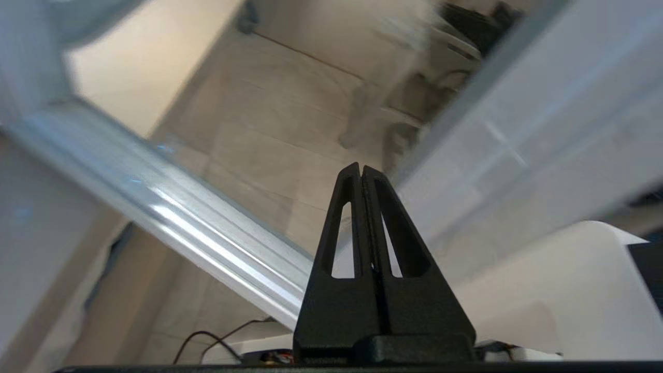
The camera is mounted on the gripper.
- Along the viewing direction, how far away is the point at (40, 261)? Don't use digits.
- two hundred ninety-two millimetres
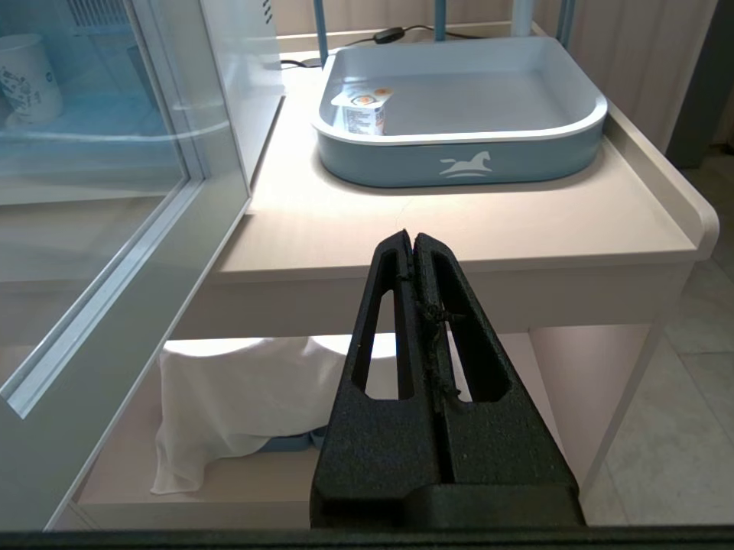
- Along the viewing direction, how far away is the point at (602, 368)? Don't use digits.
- six hundred fifty-nine millimetres
